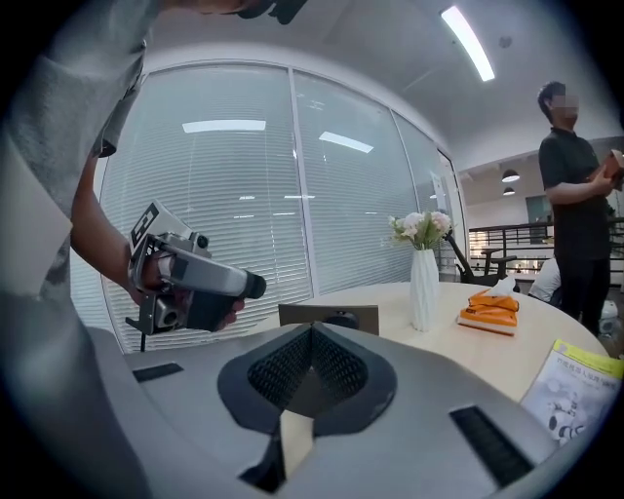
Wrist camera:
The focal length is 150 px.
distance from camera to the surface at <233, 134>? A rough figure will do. approximately 0.58 meters
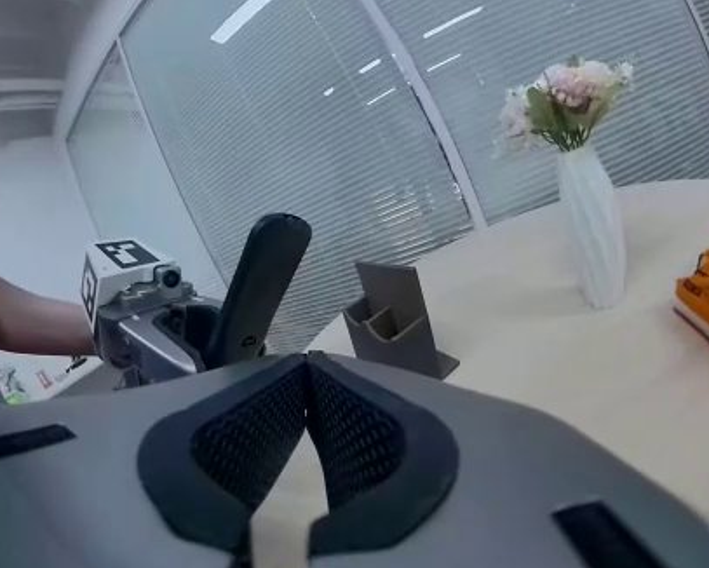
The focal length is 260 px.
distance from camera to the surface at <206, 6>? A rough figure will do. approximately 0.58 meters
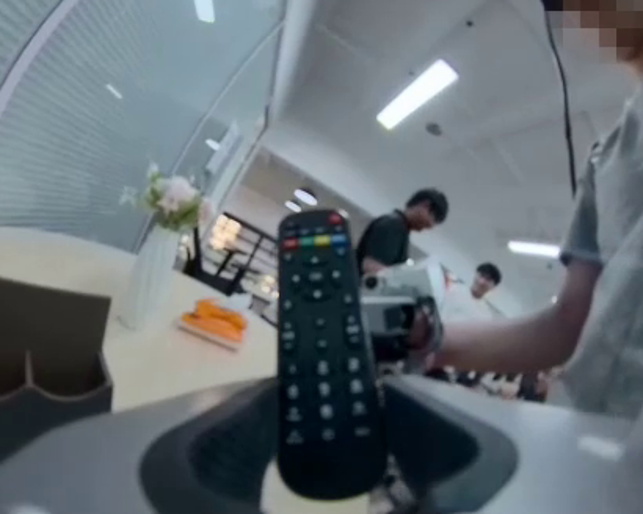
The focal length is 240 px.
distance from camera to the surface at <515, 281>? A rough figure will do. approximately 4.62 meters
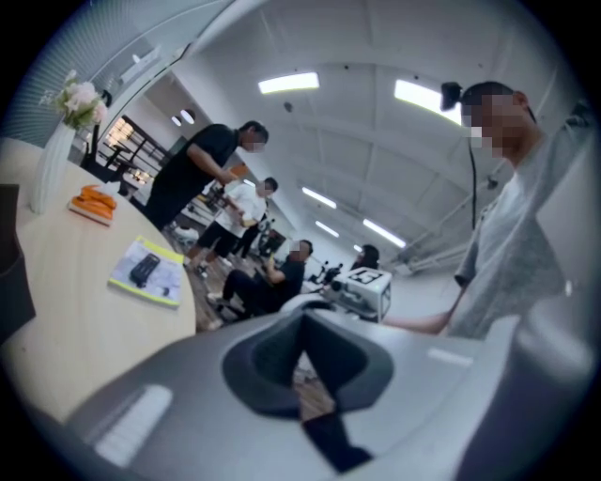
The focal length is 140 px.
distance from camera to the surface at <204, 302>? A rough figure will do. approximately 1.30 meters
